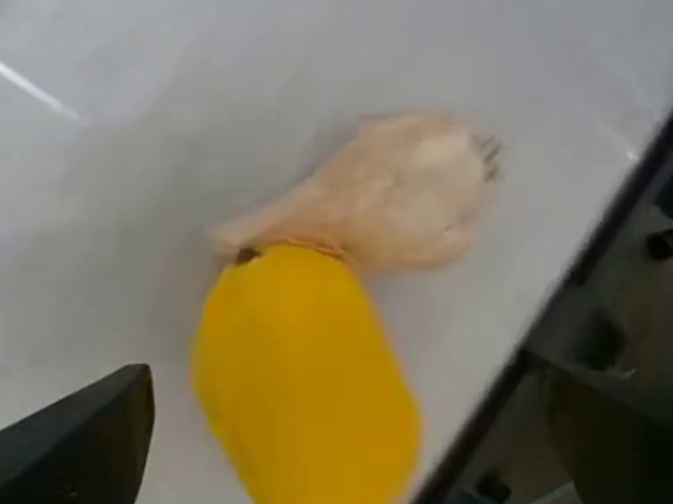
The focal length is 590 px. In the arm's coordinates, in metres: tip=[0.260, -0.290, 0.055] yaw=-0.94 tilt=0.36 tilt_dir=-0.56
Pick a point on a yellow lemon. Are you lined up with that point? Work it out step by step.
Yellow lemon: pixel (305, 395)
Going straight down, the gripper lands at: (300, 354)
Error right in the picture ≈ 0.001 m
Error up in the picture ≈ -0.009 m
Picture right, in the arm's axes = (cos(yaw), sin(yaw)) = (cos(-0.94), sin(-0.94)) = (0.590, -0.808)
Picture up, in the arm's axes = (-sin(yaw), cos(yaw)) = (0.808, 0.590)
Move = error right * picture right + error up * picture up = 0.001 * (0.590, -0.808) + (-0.009) * (0.808, 0.590) = (-0.007, -0.006) m
Goal = tip + move = (0.260, -0.290) + (-0.007, -0.006) = (0.253, -0.296) m
Length of the move = sqrt((-0.007)^2 + (-0.006)^2) = 0.009 m
Lined up (within 0.02 m)? 0.009 < 0.02, so yes
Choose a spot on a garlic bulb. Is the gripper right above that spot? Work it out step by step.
Garlic bulb: pixel (384, 211)
Going straight down, the gripper lands at: (300, 354)
Error right in the picture ≈ 0.023 m
Error up in the picture ≈ 0.031 m
Picture right, in the arm's axes = (cos(yaw), sin(yaw)) = (cos(-0.94), sin(-0.94)) = (0.590, -0.808)
Picture up, in the arm's axes = (-sin(yaw), cos(yaw)) = (0.808, 0.590)
Move = error right * picture right + error up * picture up = 0.023 * (0.590, -0.808) + 0.031 * (0.808, 0.590) = (0.039, 0.000) m
Goal = tip + move = (0.260, -0.290) + (0.039, 0.000) = (0.299, -0.290) m
Length of the move = sqrt(0.039^2 + 0.000^2) = 0.039 m
Lined up (within 0.02 m)? 0.039 >= 0.02, so no
